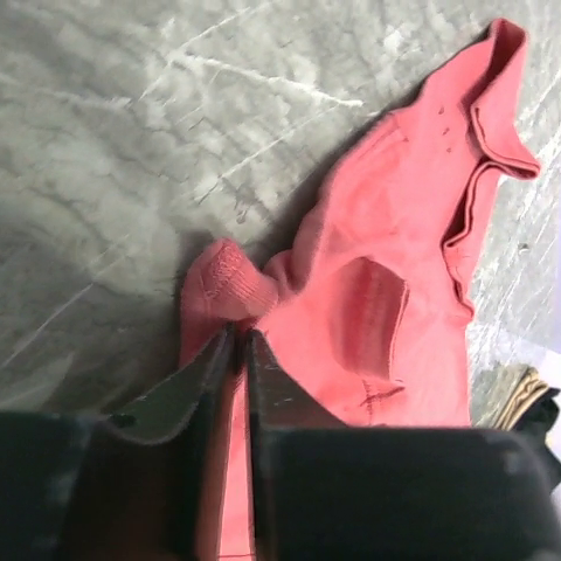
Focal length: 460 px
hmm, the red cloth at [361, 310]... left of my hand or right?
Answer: right
